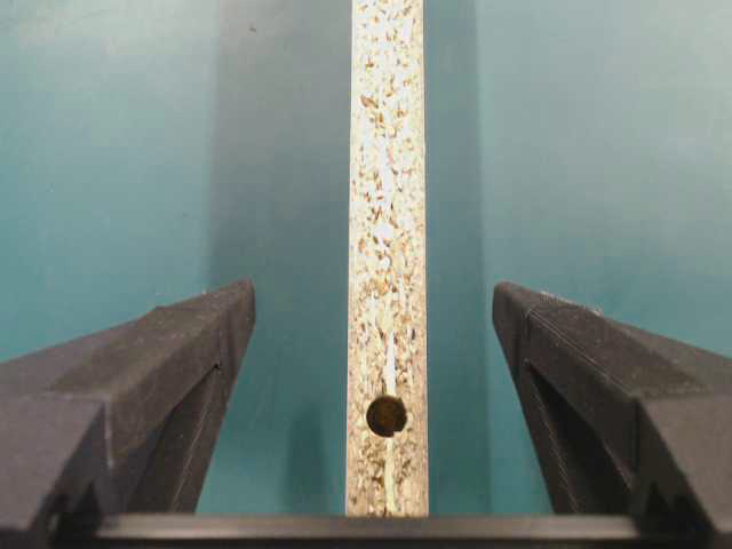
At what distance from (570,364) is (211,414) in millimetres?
65

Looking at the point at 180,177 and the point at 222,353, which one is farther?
the point at 180,177

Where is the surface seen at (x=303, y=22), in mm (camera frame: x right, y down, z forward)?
(-14, -70, 207)

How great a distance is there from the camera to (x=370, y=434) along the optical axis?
13.7cm

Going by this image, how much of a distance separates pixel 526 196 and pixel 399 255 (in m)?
0.07

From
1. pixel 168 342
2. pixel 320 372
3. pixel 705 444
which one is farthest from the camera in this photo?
pixel 320 372

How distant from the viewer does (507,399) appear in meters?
0.19

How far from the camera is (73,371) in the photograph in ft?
0.35

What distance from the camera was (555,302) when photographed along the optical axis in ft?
0.46

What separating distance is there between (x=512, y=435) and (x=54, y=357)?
11.7 cm

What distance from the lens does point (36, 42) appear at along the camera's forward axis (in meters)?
0.20

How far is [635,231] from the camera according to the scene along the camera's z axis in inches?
7.77

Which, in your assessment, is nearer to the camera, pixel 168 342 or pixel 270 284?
pixel 168 342

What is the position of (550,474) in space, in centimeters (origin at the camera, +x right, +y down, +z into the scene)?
(3.5, 3.6, 12.9)

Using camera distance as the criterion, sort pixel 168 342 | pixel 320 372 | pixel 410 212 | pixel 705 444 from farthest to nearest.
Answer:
pixel 320 372, pixel 410 212, pixel 168 342, pixel 705 444

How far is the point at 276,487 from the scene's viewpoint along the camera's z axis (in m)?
0.18

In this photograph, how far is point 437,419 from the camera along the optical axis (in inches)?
7.38

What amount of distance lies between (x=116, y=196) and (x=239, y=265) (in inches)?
1.53

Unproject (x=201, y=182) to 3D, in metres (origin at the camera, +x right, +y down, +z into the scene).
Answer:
(-0.041, -0.024, 0.198)

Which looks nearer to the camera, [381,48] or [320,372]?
[381,48]

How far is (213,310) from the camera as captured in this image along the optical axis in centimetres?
14.4

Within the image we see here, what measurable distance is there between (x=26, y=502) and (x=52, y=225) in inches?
5.20

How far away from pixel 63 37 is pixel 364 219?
0.12m
